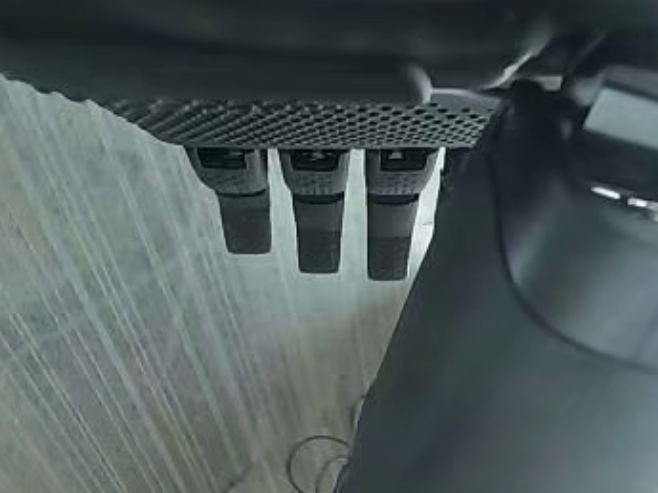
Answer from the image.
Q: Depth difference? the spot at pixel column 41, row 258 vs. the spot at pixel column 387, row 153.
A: 0.544m
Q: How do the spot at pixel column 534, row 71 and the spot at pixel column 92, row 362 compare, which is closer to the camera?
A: The spot at pixel column 534, row 71
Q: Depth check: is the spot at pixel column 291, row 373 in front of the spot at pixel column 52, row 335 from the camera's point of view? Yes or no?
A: No
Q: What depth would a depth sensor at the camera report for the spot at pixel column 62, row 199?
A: 0.684m
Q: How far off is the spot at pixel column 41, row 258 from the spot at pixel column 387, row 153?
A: 0.646m
